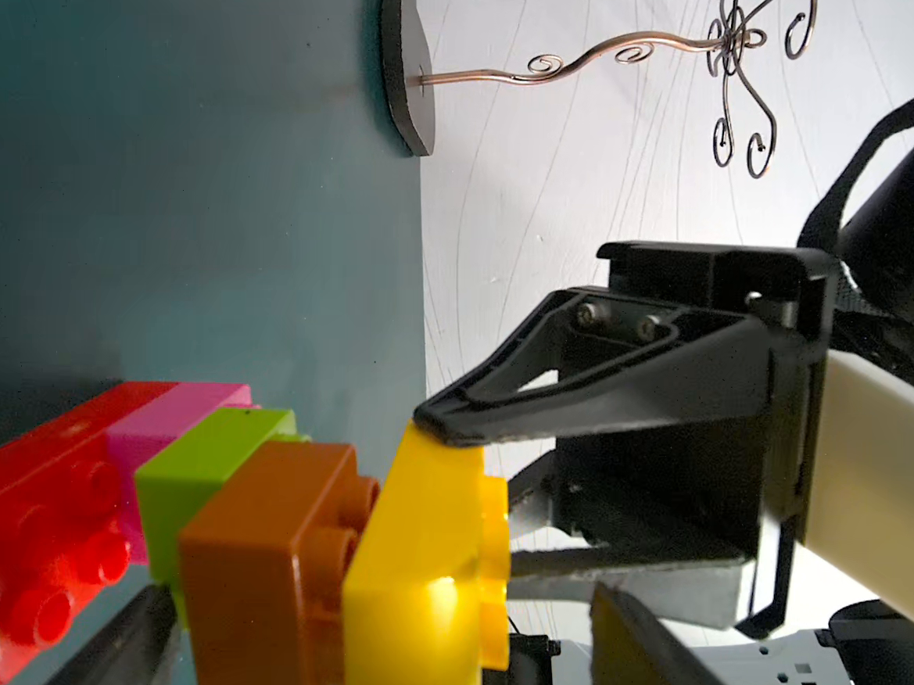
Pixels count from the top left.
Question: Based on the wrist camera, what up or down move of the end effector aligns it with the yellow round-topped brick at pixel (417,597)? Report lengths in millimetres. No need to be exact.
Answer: In the gripper frame, the vertical correction needed to align with the yellow round-topped brick at pixel (417,597) is 27 mm up.

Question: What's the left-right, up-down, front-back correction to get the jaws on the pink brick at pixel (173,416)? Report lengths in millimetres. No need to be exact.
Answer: In gripper coordinates, the offset from the fingertips to the pink brick at pixel (173,416) is 48 mm to the left, 18 mm up and 32 mm forward.

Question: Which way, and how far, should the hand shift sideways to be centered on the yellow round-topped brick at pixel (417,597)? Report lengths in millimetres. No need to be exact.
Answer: The off-center distance of the yellow round-topped brick at pixel (417,597) from the gripper centerline is 4 mm to the right.

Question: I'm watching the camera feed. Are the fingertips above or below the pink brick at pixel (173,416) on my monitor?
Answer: The fingertips appear below the pink brick at pixel (173,416) in the photo.

